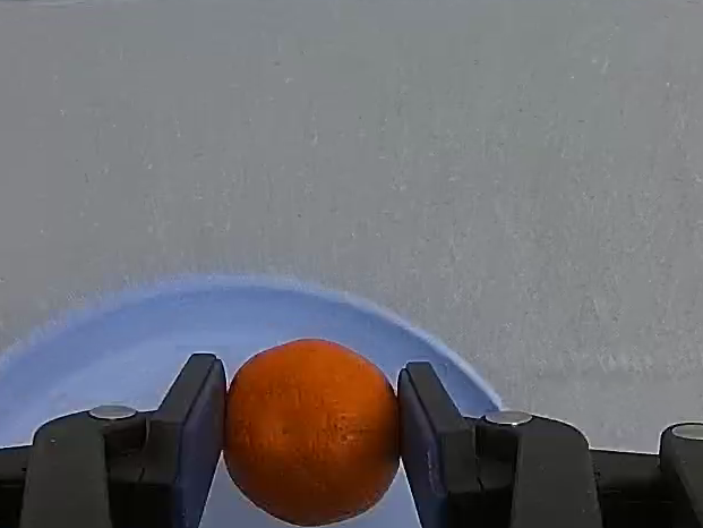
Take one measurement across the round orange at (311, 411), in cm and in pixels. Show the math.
Physical size: about 3.1 cm
Edges: (311, 339), (311, 525)
Size in pixels = 525 - 339 = 186 px
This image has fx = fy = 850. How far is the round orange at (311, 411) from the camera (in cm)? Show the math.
Distance from the camera = focal length * physical size / size in pixels = 850 * 3.1 / 186 = 14.2 cm
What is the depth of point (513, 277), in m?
0.289
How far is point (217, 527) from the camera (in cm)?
23.9
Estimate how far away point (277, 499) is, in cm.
12.9
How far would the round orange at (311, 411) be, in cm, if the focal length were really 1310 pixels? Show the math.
Distance from the camera = focal length * physical size / size in pixels = 1310 * 3.1 / 186 = 21.8 cm
